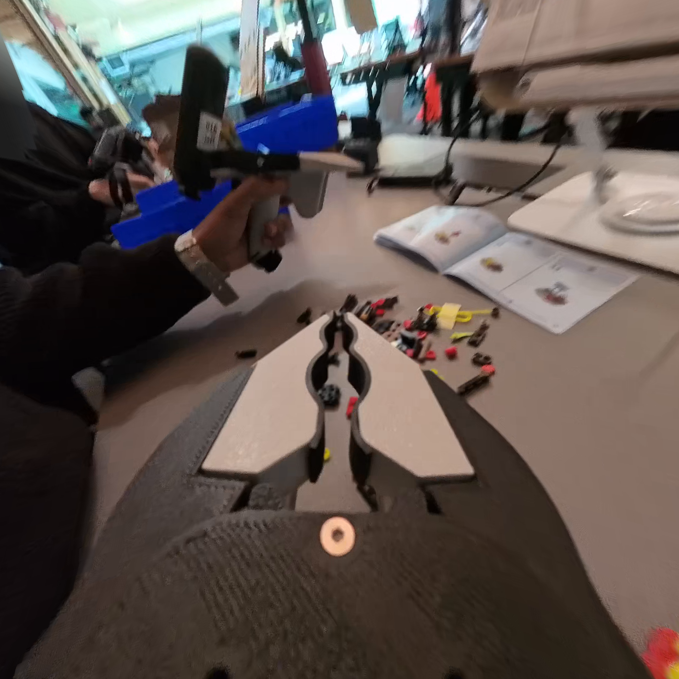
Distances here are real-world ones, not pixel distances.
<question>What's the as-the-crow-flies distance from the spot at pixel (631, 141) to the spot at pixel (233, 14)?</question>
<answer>Roughly 5.764 m.</answer>
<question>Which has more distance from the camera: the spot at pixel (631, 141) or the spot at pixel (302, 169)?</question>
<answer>The spot at pixel (631, 141) is farther.</answer>
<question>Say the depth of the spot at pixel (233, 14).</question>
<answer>4.316 m or so.</answer>
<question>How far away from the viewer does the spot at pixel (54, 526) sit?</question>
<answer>It's roughly 0.198 m from the lens.</answer>
